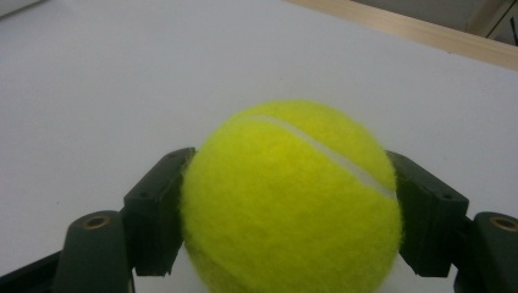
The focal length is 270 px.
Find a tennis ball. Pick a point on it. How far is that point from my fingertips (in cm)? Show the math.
Where the fingertips would meet: pixel (279, 161), depth: about 11.2 cm
Tennis ball: pixel (290, 208), depth: about 6.3 cm
Ahead = object depth - fingertip depth = 6.3 - 11.2 = -4.9 cm
Right of the fingertips: about -0.1 cm
Down from the fingertips: about 0.8 cm
Total distance = sqrt(ahead^2 + right^2 + down^2) = sqrt((-4.9)^2 + (-0.1)^2 + 0.8^2) = 5.0 cm
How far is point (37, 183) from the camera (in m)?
0.162
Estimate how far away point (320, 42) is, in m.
0.261
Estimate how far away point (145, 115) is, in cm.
19.7
